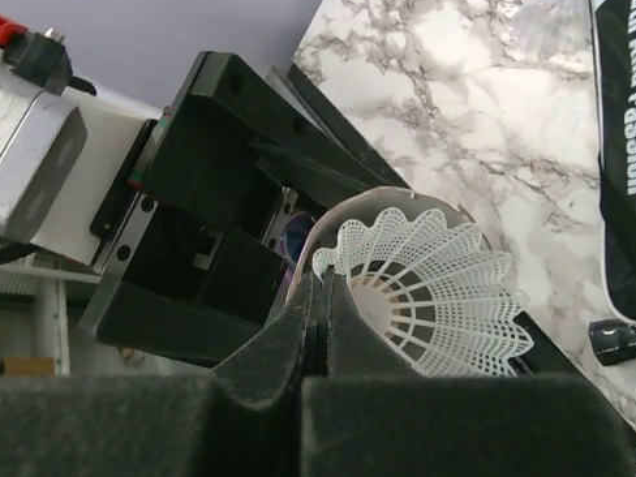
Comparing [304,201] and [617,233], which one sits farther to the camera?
[617,233]

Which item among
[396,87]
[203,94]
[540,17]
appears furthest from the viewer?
[396,87]

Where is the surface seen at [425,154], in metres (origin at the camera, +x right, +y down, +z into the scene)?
(0.110, -0.086, 0.514)

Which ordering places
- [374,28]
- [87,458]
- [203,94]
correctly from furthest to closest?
[374,28] → [203,94] → [87,458]

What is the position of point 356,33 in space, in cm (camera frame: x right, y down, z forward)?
(5.0, -26.8, 65.2)

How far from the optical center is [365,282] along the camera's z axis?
189mm

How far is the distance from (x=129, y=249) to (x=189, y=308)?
0.032m

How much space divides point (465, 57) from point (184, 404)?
0.519 m

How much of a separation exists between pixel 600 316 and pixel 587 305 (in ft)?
0.039

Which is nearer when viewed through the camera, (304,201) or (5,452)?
(5,452)

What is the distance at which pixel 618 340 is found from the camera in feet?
1.031

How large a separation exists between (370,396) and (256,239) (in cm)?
20.8

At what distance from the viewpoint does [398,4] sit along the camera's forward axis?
0.593 m

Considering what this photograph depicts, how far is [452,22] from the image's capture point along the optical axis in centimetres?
51.6

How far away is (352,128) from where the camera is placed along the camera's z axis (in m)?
0.620

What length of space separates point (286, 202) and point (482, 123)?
0.278 meters

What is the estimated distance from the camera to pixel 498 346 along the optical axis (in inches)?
7.04

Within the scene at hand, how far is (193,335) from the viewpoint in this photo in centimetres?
19.0

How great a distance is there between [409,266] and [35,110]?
12.5 cm

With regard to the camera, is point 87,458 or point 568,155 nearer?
point 87,458

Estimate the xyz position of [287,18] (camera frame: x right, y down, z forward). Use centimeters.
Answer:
(-4.7, -33.6, 77.0)

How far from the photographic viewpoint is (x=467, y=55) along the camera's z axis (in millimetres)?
493

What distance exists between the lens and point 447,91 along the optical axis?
50.5 centimetres
